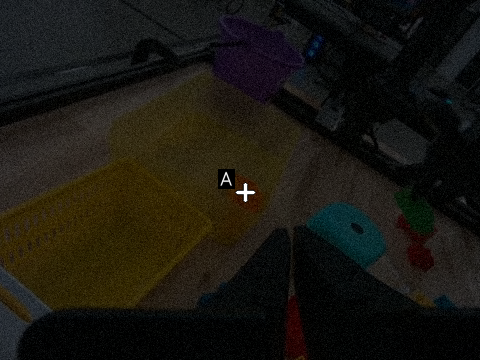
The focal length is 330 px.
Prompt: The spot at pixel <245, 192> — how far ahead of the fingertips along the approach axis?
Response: 23.6 centimetres

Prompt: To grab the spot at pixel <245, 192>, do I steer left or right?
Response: left

